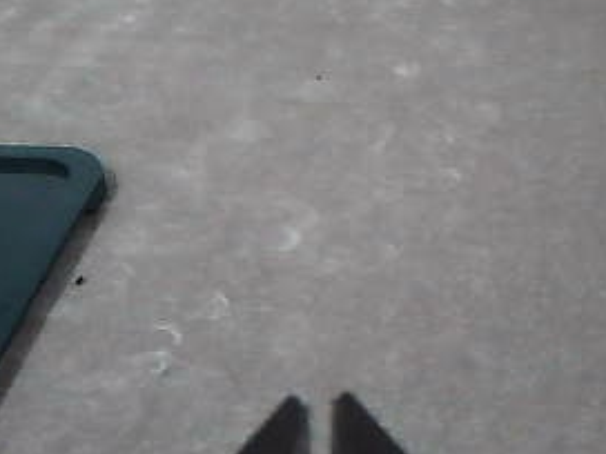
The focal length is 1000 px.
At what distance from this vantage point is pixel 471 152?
396mm

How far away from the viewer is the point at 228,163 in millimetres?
398

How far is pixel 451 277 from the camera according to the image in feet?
1.09

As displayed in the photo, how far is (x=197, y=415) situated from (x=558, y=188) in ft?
0.55

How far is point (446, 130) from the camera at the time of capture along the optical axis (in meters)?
0.41

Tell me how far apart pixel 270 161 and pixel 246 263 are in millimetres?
67

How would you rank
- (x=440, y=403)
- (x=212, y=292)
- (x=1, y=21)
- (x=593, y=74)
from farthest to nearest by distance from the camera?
(x=1, y=21), (x=593, y=74), (x=212, y=292), (x=440, y=403)

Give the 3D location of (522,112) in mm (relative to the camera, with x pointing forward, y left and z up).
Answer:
(421, -93, 48)

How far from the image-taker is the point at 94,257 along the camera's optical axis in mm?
351

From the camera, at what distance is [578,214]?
0.36 meters

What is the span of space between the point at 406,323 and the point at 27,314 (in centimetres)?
12.1

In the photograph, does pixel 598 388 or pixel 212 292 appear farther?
pixel 212 292

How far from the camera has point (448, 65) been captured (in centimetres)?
46.0

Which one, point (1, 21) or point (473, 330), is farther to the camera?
point (1, 21)

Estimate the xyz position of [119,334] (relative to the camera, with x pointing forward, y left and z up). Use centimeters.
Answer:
(31.7, 5.8, -3.4)

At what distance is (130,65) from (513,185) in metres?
0.20

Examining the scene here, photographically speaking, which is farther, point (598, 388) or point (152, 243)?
point (152, 243)

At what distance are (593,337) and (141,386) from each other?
0.14 metres

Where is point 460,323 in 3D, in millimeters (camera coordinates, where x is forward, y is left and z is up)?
(313, -49, -30)

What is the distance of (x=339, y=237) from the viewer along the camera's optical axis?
0.35 m

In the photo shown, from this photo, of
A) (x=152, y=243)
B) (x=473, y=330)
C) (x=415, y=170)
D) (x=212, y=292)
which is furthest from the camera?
(x=415, y=170)

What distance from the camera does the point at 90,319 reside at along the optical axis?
1.062 feet
